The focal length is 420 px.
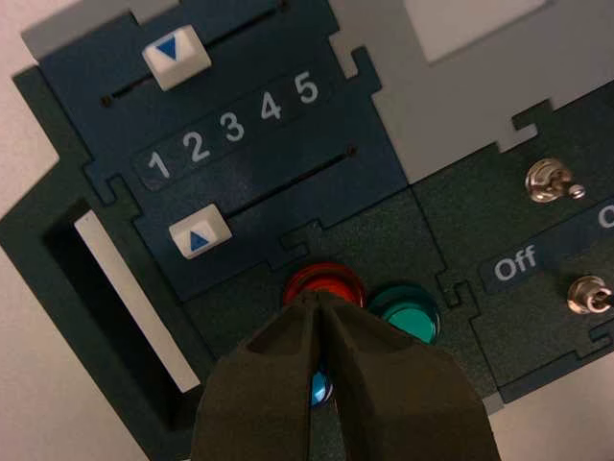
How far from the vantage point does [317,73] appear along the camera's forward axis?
5.77 inches

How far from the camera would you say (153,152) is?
14.5 cm

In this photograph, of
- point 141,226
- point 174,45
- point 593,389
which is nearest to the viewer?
point 174,45

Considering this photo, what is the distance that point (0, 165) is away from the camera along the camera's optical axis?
217 mm

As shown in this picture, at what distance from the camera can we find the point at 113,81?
0.139 m

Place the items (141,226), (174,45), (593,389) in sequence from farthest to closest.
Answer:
(593,389) → (141,226) → (174,45)

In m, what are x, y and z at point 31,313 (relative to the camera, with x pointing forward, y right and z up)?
(0.234, -0.161, -0.049)

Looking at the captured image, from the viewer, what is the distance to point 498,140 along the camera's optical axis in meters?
0.160

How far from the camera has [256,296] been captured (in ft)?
0.526

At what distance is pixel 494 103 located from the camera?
157mm

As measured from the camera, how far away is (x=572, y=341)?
18.1 centimetres

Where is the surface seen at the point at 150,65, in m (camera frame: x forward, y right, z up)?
(0.130, -0.050, 0.053)

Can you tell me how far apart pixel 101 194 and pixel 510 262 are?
0.524 ft

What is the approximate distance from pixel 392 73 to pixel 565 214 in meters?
0.090

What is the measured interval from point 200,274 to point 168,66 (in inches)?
2.89

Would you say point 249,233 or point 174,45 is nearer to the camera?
point 174,45

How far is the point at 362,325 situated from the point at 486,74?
0.113 m

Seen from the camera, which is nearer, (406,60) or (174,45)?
(174,45)

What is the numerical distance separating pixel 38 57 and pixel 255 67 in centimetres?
7.3

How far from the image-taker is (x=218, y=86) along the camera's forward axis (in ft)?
0.470

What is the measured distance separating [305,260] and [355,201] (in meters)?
0.029

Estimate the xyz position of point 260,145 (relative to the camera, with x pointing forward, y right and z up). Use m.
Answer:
(0.149, -0.017, 0.031)
